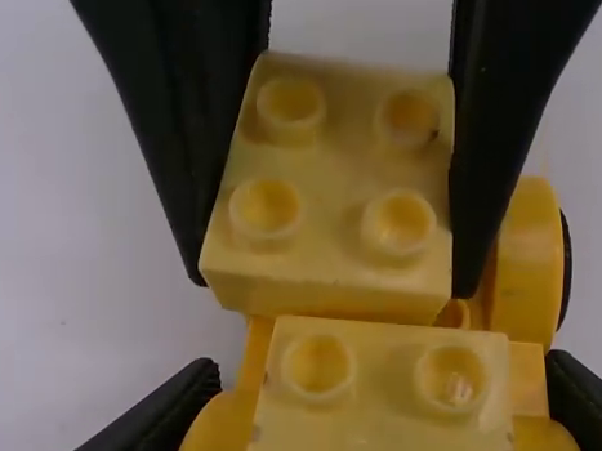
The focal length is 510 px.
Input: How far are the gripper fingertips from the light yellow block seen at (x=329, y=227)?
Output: 4.1 centimetres in a straight line.
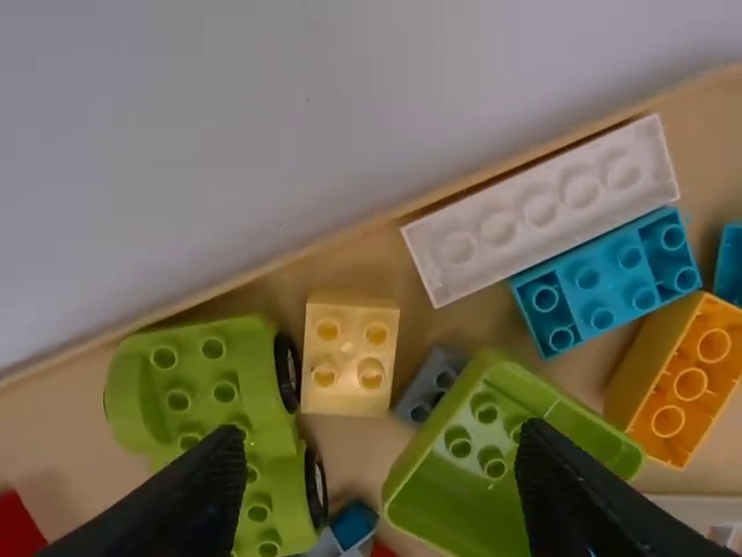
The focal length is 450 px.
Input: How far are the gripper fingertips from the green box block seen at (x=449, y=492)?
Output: 7.8 centimetres in a straight line.
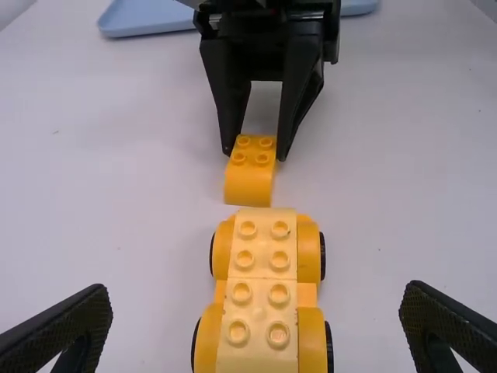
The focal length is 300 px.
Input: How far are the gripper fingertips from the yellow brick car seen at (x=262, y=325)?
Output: 3.6 centimetres in a straight line.
